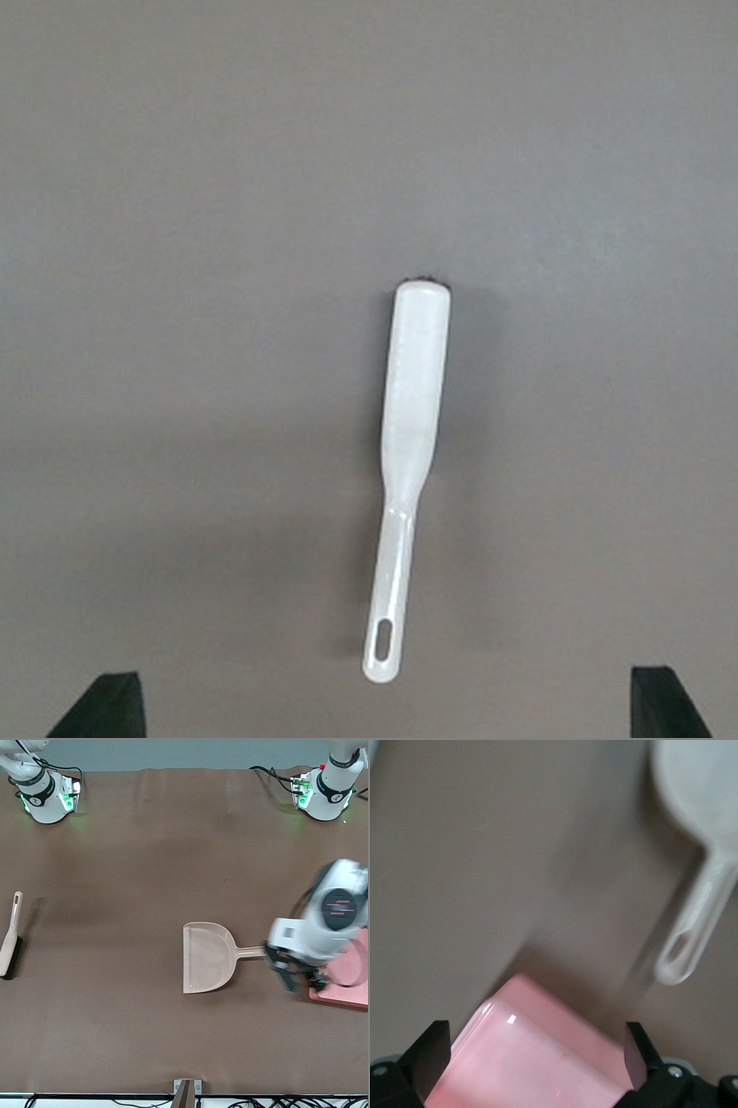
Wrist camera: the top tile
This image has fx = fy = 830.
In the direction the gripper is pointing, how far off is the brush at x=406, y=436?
approx. 16.3 inches
